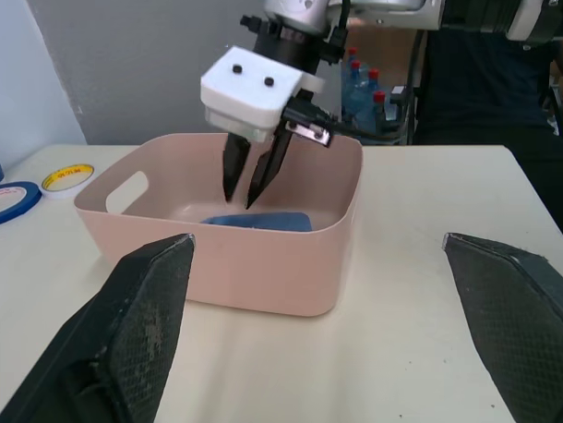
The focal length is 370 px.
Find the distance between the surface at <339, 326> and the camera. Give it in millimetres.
295 millimetres
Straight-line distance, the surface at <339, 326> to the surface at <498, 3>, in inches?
10.1 inches
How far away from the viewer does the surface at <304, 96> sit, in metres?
0.257 metres
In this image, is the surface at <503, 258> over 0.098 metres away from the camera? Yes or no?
no
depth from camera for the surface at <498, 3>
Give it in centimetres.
23.4 centimetres
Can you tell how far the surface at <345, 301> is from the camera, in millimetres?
315 millimetres
